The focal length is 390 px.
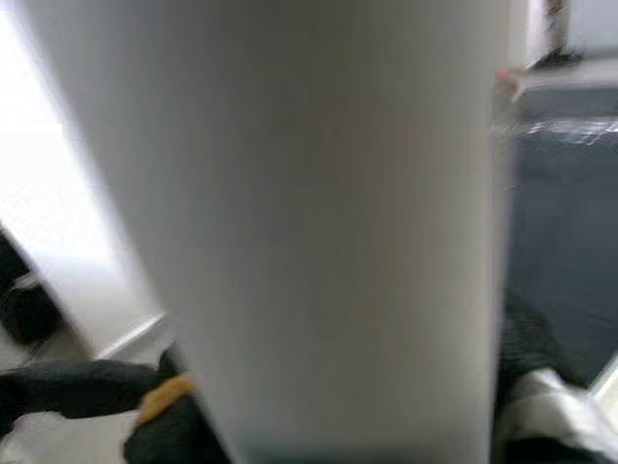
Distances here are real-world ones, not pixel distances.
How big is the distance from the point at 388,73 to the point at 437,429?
58mm

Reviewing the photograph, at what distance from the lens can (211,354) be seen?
6.1 centimetres

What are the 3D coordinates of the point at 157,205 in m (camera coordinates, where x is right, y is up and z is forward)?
(-0.020, 0.002, 0.051)

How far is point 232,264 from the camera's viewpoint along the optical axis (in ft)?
0.164

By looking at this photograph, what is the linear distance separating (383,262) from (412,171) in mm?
12

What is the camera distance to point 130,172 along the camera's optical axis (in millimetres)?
50

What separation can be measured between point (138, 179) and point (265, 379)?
0.111ft

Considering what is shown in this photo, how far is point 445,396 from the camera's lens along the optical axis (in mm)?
63

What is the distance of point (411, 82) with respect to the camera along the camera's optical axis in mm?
42

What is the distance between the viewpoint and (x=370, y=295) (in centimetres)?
5.1

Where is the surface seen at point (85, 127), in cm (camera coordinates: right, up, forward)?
(-3.0, 1.3, 5.1)

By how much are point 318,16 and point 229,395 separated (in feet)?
0.186

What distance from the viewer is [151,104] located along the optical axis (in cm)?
4.2

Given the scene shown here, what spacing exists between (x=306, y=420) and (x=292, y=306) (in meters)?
0.023

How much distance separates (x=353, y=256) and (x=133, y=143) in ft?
0.097

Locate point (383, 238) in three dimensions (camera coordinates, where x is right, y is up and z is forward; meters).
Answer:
(0.009, -0.002, 0.047)

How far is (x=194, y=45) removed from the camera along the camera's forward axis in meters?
0.039

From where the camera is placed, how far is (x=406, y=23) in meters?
0.039
